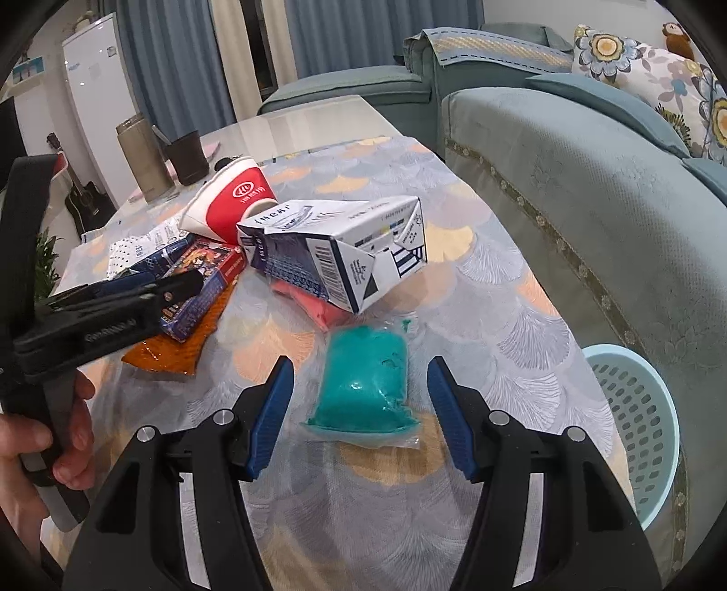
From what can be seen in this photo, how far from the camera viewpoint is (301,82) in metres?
1.255

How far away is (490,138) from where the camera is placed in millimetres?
638

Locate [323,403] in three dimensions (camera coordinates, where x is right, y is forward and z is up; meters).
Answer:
(-0.017, 0.115, -0.047)

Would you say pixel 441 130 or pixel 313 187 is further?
pixel 441 130

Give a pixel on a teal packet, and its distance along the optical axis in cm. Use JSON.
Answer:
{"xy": [364, 382], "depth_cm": 11.5}

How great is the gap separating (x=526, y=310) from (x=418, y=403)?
3.64 inches

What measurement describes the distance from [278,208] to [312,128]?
431 mm

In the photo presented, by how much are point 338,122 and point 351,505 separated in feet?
2.108

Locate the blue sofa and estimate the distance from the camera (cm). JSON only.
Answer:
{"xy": [591, 182], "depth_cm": 33.8}

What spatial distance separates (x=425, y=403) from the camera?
0.133m

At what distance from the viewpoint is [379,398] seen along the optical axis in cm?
11.0

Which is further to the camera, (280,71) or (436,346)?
(280,71)

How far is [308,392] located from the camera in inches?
5.71

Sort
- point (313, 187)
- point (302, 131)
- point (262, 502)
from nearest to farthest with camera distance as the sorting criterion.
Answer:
1. point (262, 502)
2. point (313, 187)
3. point (302, 131)

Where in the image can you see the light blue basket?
[636,423]

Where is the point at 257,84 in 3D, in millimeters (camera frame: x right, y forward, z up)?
(-795, 1564, 1588)

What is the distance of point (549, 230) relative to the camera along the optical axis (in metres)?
0.507

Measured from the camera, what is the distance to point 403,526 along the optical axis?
0.304ft

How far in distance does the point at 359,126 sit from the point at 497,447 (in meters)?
0.569

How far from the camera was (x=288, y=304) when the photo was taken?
0.190 meters
